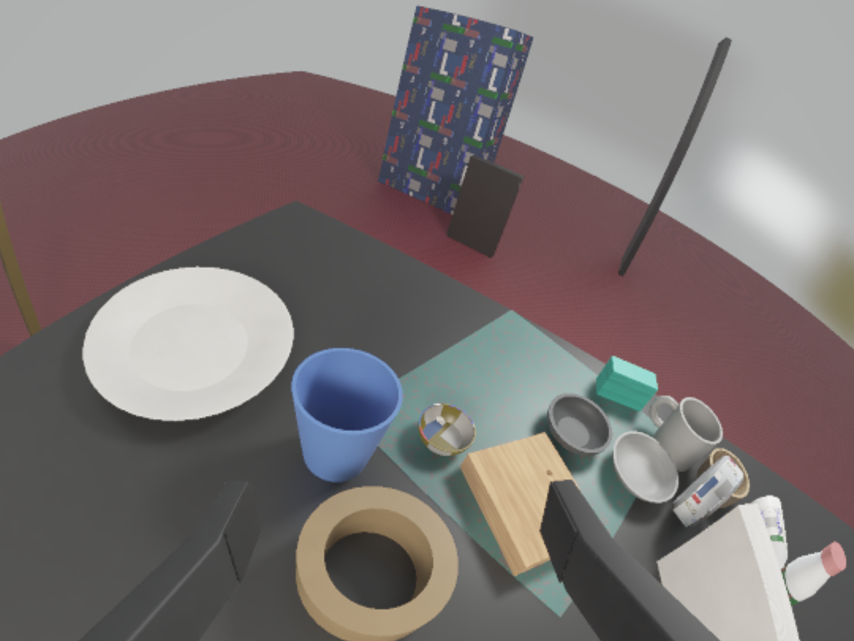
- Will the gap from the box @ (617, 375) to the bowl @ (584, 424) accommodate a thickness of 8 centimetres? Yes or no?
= No
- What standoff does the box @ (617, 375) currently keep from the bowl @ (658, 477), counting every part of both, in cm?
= 6
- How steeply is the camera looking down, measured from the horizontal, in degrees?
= 38
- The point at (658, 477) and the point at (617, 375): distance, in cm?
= 13
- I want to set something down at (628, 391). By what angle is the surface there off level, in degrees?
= 90
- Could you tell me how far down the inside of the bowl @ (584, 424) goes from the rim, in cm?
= 2
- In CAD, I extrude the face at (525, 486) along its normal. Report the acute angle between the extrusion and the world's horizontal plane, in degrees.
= 90
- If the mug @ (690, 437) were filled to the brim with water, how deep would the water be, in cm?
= 5
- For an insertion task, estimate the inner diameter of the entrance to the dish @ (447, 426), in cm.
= 5
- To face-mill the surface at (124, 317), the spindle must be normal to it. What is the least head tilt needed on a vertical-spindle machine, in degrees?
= 23
